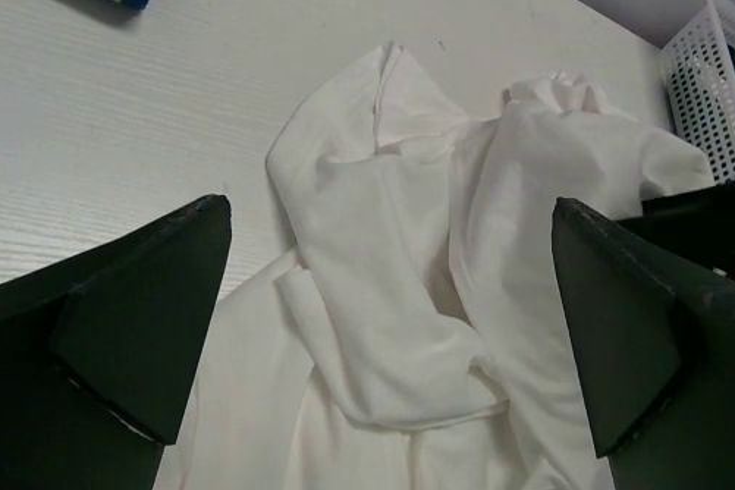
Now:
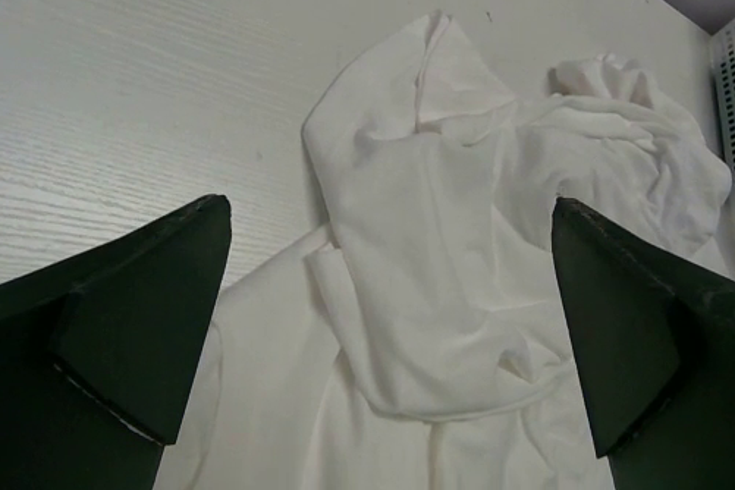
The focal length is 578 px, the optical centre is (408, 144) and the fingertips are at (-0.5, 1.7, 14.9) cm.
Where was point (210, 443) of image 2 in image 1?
[191, 462]
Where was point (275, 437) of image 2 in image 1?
[254, 454]
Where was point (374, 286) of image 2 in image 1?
[343, 302]
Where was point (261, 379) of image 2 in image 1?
[238, 399]
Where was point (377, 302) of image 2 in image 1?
[347, 317]
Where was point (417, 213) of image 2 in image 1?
[379, 229]
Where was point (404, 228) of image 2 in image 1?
[368, 244]
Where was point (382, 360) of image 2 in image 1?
[355, 372]
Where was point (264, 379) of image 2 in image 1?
[241, 399]
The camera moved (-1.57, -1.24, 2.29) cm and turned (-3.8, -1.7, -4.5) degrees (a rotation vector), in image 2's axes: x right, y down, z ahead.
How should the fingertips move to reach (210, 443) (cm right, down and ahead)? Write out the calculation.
In image 1: (191, 462)
Lens distortion: small
Without the rotation = (191, 462) rotated by (3.8, 1.7, 4.5) degrees = (195, 394)
Shift in y = 394 − 443 = -49 px
Pixels from centre = 394 − 144 = 250 px
Depth = (focal length × move down − pixels from centre × move ahead) / shift = (578 × (-1.24) − 250 × 2.29) / (-49) = (-716.72 − 572.5) / (-49) = -1289.22 / (-49) = 26.3 cm
Right of the camera = (x − centre x) × depth / focal length = (210 − 408) × 26.3 / 578 = -9.0 cm
Down from the camera = (y − centre y) × depth / focal length = (443 − 144) × 26.3 / 578 = 13.6 cm
Offset = (right, down, depth) − fingertips = (-9.0, 13.6, 26.3) − (-0.5, 1.7, 14.9) = (-8.5, 11.9, 11.4) cm
If I closed now, would that point be between the fingertips? no
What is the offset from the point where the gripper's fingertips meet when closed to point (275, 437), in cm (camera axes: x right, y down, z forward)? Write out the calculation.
In image 1: (254, 454)
Lens distortion: small
Without the rotation = (254, 454) rotated by (3.8, 1.7, 4.5) degrees = (255, 392)
Shift in y = 392 − 437 = -45 px
Pixels from centre = 392 − 144 = 248 px
Depth = (focal length × move down − pixels from centre × move ahead) / shift = (578 × (-1.24) − 248 × 2.29) / (-45) = (-716.72 − 567.92) / (-45) = -1284.64 / (-45) = 28.5 cm
Right of the camera = (x − centre x) × depth / focal length = (275 − 408) × 28.5 / 578 = -6.6 cm
Down from the camera = (y − centre y) × depth / focal length = (437 − 144) × 28.5 / 578 = 14.4 cm
Offset = (right, down, depth) − fingertips = (-6.6, 14.4, 28.5) − (-0.5, 1.7, 14.9) = (-6.1, 12.7, 13.6) cm
If I closed now, would that point be between the fingertips? no
